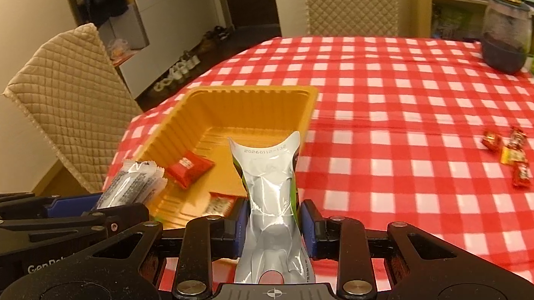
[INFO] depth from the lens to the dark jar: 42.3 cm
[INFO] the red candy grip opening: 3.6 cm
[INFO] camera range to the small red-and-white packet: 31.3 cm
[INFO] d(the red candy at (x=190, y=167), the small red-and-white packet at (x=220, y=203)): 8.3 cm
